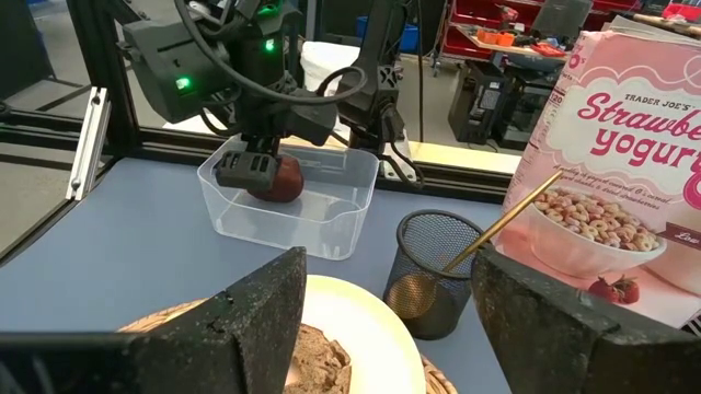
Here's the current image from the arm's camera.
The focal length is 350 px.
Compute the displacement from the fingertips to the plate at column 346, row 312 in the end-effector frame. Use inches. No need to be exact. Write numbers in words.
=> Left by one inch, then down by six inches, then forward by seven inches.
